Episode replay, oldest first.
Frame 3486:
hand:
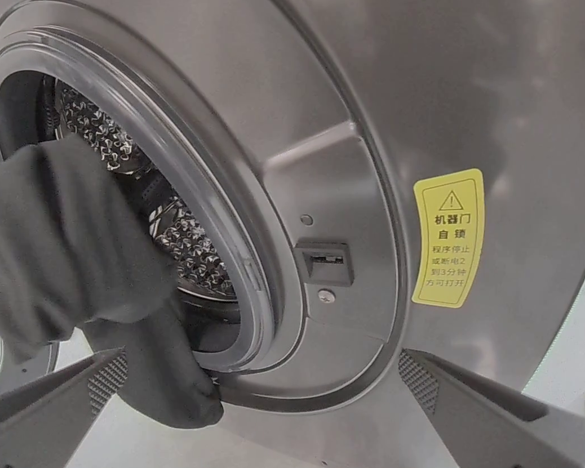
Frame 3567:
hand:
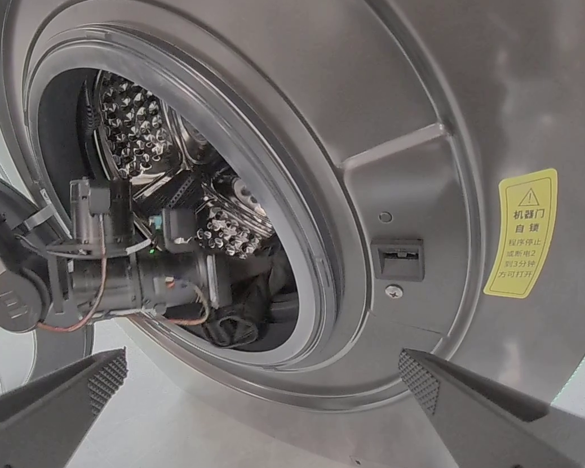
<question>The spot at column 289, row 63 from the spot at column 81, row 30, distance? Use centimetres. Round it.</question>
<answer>About 12 cm.</answer>
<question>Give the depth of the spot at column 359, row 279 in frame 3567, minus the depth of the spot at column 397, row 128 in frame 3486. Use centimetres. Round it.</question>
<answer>7 cm.</answer>
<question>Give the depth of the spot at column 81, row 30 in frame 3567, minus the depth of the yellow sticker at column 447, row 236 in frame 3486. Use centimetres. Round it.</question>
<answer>2 cm.</answer>
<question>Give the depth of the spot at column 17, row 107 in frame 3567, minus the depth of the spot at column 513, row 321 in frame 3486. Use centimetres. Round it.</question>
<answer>10 cm.</answer>
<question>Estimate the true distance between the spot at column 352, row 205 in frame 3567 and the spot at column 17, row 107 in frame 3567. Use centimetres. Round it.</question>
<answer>About 32 cm.</answer>
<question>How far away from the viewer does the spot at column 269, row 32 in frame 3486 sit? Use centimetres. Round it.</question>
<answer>About 7 cm.</answer>
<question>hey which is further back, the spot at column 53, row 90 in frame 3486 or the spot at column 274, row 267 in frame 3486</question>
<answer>The spot at column 53, row 90 in frame 3486.</answer>
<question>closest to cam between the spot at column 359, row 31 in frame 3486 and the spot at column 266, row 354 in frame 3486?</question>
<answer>The spot at column 359, row 31 in frame 3486.</answer>
